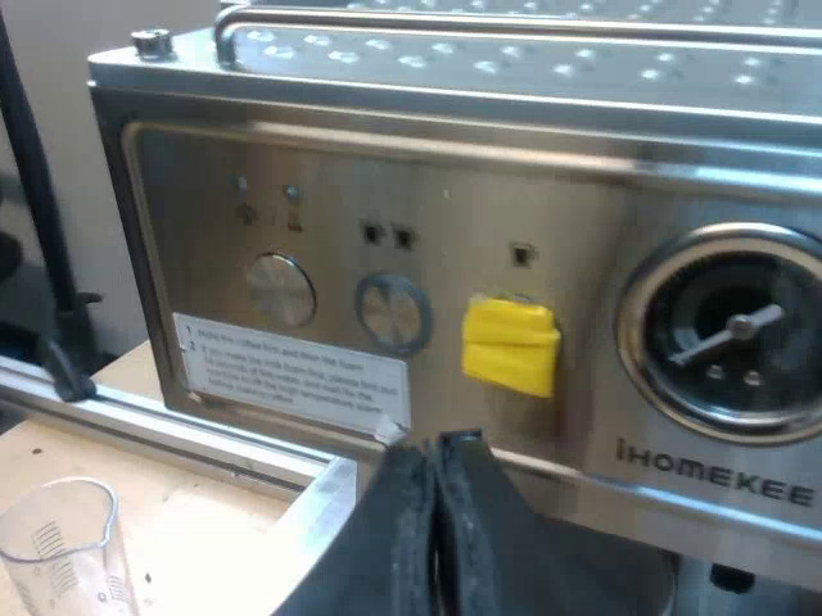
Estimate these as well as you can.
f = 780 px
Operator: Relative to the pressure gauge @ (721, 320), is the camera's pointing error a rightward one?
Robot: No
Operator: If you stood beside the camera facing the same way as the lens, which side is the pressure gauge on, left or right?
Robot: Right
